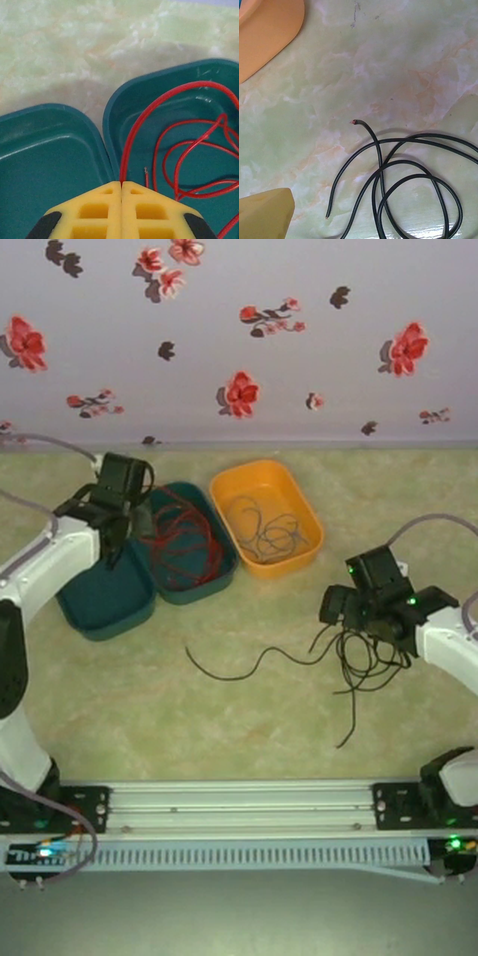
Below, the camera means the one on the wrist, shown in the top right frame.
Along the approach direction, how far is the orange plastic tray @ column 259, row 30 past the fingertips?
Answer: approximately 10.2 centimeters
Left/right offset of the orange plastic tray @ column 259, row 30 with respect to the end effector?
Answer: 10.4 centimeters left
